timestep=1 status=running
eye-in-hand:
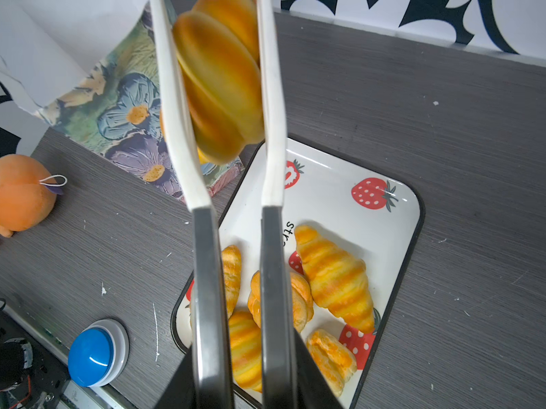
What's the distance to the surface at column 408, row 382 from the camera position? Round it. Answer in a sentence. From the lens, the surface at column 408, row 382 is about 31 centimetres away.
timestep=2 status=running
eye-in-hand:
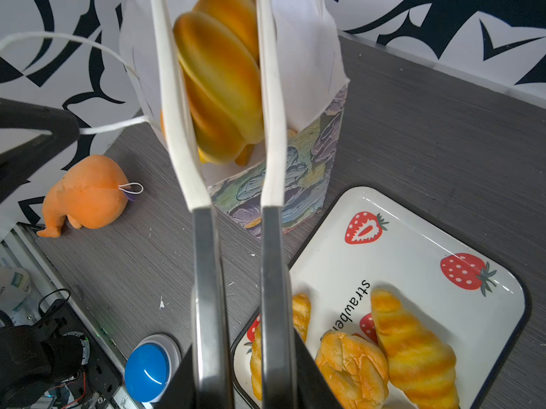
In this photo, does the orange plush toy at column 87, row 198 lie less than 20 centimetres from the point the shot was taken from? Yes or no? No
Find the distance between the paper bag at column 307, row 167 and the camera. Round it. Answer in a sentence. Along the camera's viewing axis, the paper bag at column 307, row 167 is 21 centimetres out.
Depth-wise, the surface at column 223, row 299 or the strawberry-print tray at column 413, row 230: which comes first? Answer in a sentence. Between the surface at column 223, row 299 and the strawberry-print tray at column 413, row 230, the lens is nearest to the surface at column 223, row 299.
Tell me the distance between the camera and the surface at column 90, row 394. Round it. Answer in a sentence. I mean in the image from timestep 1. The camera is separated from the surface at column 90, row 394 by 32 centimetres.
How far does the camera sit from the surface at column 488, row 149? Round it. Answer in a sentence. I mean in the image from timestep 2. The surface at column 488, row 149 lies at roughly 40 centimetres from the camera.
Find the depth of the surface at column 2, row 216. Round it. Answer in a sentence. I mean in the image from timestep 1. The camera is separated from the surface at column 2, row 216 by 34 centimetres.
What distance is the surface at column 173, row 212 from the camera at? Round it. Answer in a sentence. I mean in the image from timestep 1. The depth of the surface at column 173, row 212 is 39 centimetres.
